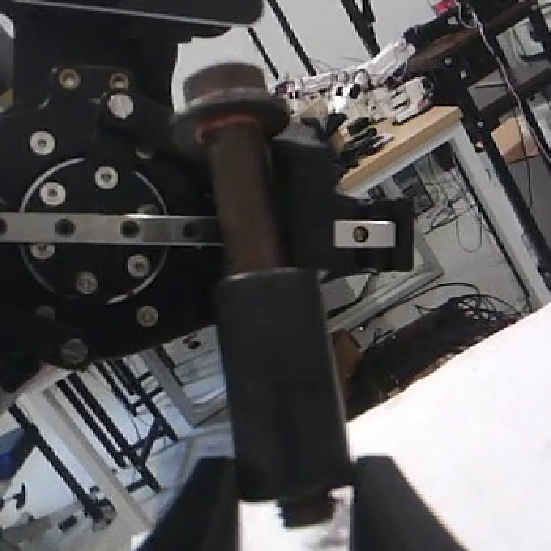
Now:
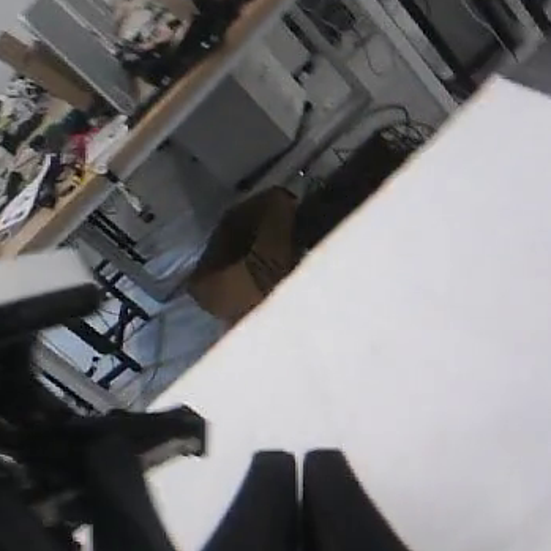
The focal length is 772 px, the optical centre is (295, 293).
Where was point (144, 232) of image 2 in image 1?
[187, 357]
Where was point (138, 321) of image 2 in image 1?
[166, 440]
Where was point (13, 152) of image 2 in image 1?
hidden
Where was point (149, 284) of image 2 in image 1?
[185, 406]
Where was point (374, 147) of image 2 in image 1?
[451, 314]
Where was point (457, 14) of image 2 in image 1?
[548, 211]
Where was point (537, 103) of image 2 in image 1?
out of view
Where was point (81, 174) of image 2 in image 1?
hidden
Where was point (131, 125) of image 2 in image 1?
hidden
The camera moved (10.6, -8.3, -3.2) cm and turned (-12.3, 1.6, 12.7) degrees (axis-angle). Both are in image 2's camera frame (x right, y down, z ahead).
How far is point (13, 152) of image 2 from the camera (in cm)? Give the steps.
Match in image 1: hidden, so can't triangulate
Estimated depth ≈ 280.5 cm
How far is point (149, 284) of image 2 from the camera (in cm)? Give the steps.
Match in image 1: (185, 406)
Lens distortion: small
With the camera's turn undone = (185, 406) rotated by (12.3, -1.6, -12.7) degrees = (174, 264)
Disparity in x = 174 − 149 = 25 px
Pixels from centre = 174 − 295 = -121 px
Depth = (focal length × move right − pixels from centre × move ahead) ÷ disparity = (772 × 10.6 − (-121) × (-3.2)) ÷ 25 = (8183.2 − 387.2) ÷ 25 = 7796 ÷ 25 = 311.8 cm
